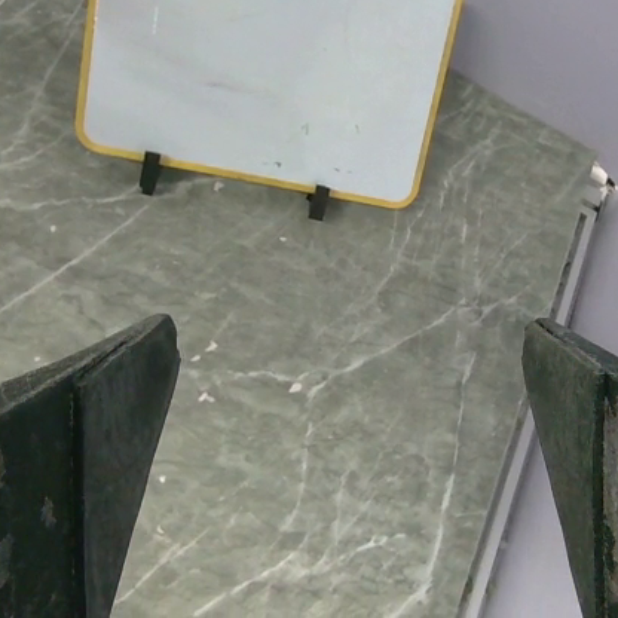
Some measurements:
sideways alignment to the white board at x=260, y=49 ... 0.092 m left
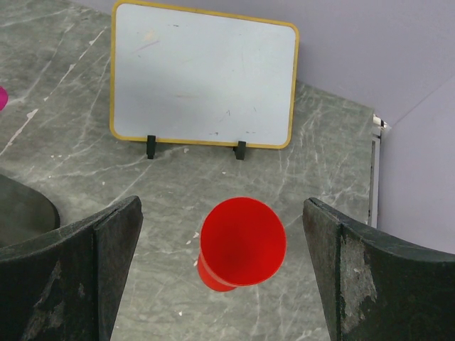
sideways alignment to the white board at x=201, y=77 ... 0.049 m left
